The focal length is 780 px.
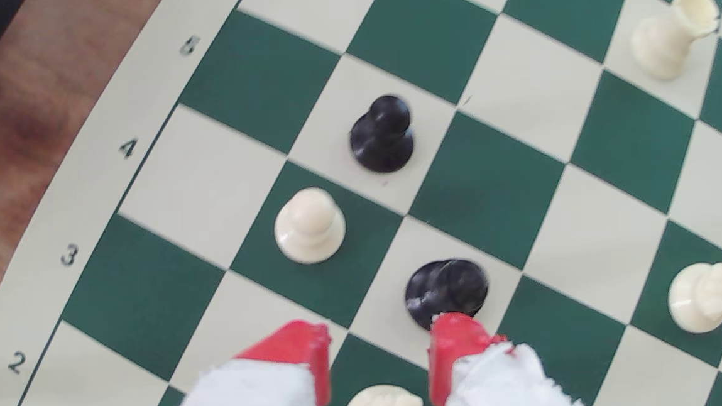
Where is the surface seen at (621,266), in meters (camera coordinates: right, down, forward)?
(0.079, 0.019, 0.223)

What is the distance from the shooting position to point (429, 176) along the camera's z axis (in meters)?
0.224

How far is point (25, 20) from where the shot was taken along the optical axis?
0.227 metres

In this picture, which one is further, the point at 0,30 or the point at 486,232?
the point at 486,232

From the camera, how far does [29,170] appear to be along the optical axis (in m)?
0.216

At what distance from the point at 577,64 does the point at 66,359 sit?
0.180 metres

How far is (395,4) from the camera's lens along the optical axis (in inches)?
9.27

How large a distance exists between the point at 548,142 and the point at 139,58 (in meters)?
0.127

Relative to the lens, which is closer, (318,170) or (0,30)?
(0,30)

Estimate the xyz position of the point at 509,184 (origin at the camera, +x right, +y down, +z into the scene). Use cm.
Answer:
(4.4, -0.5, 22.5)

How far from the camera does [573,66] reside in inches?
9.28

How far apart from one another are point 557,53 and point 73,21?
155mm

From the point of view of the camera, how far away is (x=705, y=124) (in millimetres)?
235

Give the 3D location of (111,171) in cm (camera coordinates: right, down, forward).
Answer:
(-7.3, -0.9, 21.7)

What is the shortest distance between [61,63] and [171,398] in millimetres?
109

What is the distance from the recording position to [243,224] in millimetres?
217

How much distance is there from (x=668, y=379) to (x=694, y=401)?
1.3cm

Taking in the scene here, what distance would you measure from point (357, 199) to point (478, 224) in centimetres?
3.5

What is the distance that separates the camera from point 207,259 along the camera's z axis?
21.3cm

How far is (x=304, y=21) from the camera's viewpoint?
232 millimetres
